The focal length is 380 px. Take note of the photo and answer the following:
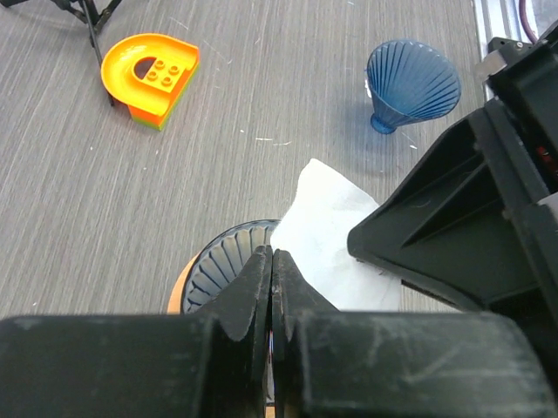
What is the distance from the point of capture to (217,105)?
415 millimetres

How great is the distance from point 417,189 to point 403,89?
0.987 feet

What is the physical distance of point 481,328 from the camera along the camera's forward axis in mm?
34

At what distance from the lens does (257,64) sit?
1.459ft

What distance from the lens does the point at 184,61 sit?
40.5cm

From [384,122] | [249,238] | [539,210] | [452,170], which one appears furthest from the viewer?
[384,122]

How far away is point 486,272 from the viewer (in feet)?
0.364

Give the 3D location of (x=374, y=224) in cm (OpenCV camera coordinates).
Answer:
(4.1, 0.7, 16.4)

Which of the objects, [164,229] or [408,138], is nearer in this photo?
[164,229]

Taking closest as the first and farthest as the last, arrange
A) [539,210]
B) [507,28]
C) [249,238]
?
[539,210] → [249,238] → [507,28]

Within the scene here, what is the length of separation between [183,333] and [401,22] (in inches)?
22.43

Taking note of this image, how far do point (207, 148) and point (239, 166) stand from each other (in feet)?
0.127

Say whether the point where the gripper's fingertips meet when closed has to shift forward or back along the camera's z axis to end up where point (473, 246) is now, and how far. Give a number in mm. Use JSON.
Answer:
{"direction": "back", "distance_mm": 31}

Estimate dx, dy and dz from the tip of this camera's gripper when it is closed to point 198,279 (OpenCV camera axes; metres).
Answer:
(-0.039, 0.018, 0.048)

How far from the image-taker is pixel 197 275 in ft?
0.648

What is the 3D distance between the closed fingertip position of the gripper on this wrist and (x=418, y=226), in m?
0.056

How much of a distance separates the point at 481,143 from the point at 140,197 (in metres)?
0.316

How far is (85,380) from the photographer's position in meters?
0.031

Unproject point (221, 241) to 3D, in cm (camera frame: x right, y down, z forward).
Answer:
(-3.1, 1.8, 20.6)

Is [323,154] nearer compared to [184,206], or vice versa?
[184,206]

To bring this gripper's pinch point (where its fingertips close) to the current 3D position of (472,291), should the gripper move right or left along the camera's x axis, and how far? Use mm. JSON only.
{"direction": "right", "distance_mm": 61}

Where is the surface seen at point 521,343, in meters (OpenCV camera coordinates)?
(0.022, 0.012, 0.033)

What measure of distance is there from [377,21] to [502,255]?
1.567ft

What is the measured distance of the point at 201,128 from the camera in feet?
1.318

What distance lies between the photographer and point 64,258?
1.090 feet

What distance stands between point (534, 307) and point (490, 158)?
0.141 ft

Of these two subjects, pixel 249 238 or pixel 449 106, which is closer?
pixel 249 238
